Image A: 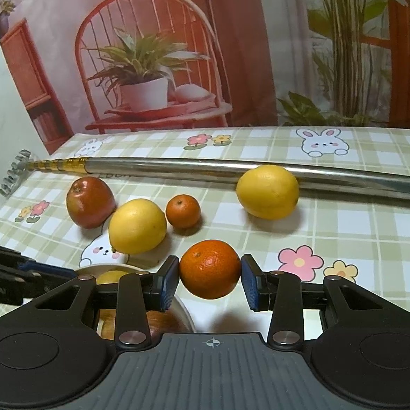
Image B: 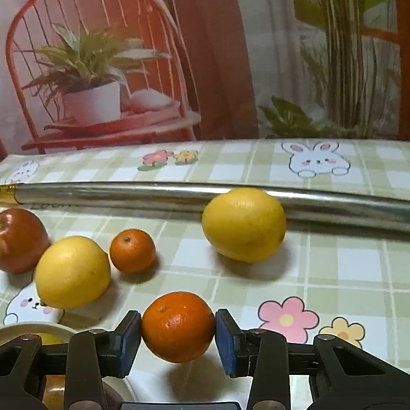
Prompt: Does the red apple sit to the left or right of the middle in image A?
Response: left

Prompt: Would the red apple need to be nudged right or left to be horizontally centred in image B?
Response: right

